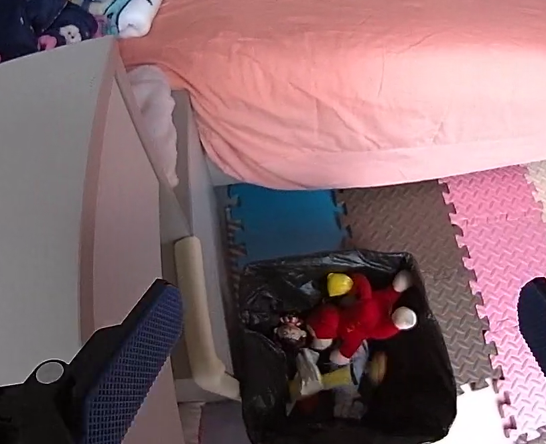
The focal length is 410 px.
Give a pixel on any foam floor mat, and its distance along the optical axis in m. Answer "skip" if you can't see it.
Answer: <492, 220>, 0.967 m
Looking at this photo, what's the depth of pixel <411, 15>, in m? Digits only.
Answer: 0.692
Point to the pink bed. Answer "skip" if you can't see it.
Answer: <384, 19>
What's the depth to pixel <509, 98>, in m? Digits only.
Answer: 0.725
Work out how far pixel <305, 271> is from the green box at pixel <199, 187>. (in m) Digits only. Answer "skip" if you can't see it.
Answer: skip
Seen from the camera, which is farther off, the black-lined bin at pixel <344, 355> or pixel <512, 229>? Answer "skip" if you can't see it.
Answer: pixel <512, 229>
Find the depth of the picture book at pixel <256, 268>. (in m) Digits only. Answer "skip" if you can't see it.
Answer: skip
